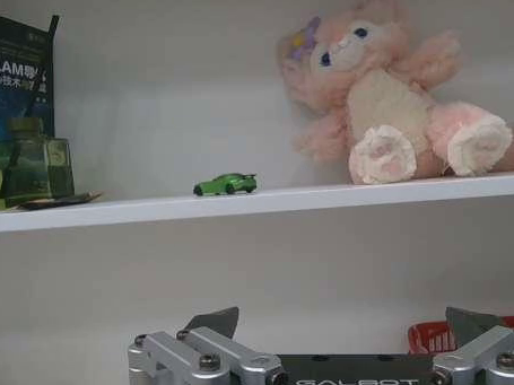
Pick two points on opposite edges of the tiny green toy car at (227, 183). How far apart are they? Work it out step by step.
True span ≈ 7.9 cm
Edges: (194, 187), (257, 181)
Apparent span = √((257 - 194)² + (187 - 181)²) = 63 px
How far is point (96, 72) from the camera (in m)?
0.677
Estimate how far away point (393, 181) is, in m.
0.498
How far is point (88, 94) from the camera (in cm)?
68.0
